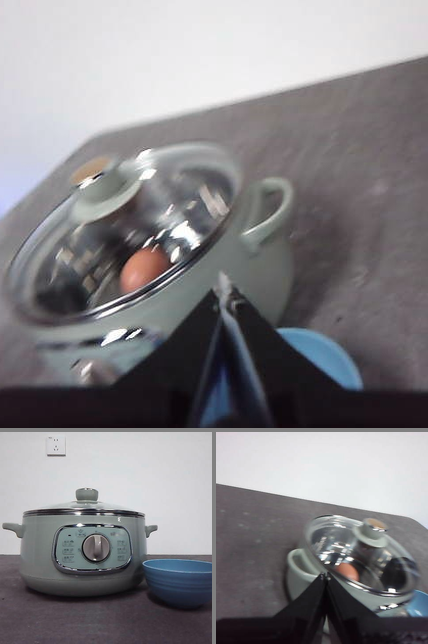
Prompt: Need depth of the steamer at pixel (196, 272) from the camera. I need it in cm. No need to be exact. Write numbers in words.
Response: Thirty-three centimetres.

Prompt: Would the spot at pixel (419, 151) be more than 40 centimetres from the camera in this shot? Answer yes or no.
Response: Yes.

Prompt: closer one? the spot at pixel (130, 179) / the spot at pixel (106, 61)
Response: The spot at pixel (130, 179).

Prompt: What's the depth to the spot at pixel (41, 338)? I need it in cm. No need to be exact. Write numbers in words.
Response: Thirty-six centimetres.

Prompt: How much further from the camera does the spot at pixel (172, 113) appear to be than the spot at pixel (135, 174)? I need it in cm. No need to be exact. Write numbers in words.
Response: Sixty-two centimetres.

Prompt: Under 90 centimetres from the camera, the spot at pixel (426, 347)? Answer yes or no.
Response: Yes.

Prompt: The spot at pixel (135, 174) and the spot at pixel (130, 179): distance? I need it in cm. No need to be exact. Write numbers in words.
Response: One centimetre.

